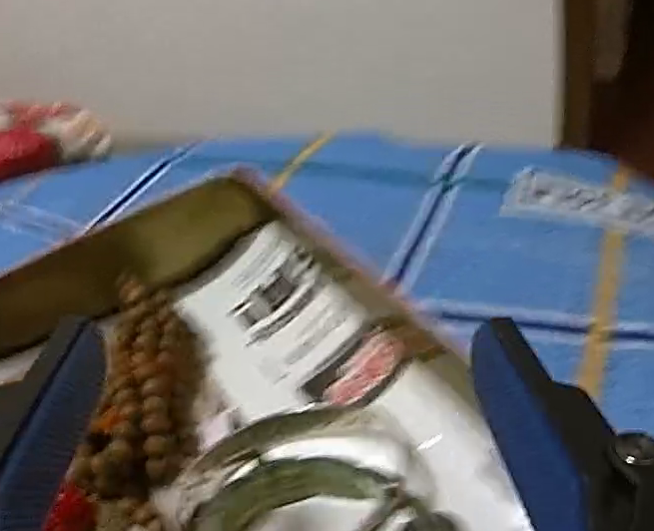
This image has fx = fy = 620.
- Depth order question: does the surface at (49,137) come after the tin at (100,256) going away from the camera? (yes/no)
- Yes.
- Give me the depth of the surface at (296,240). Tell me briefly.
- Looks like 0.230 m.
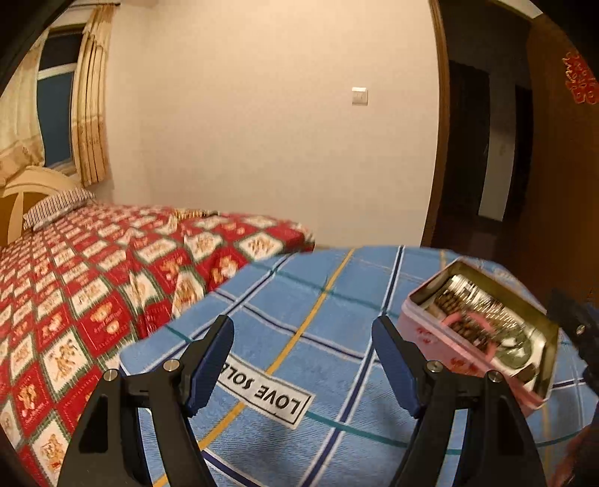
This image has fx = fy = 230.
- Depth order question: does the blue checked cloth at (318,300) come after the surface at (445,128) going away from the camera? (yes/no)
- No.
- Give me the depth of the surface at (350,88). Tell me briefly.
- Looks like 0.972 m.
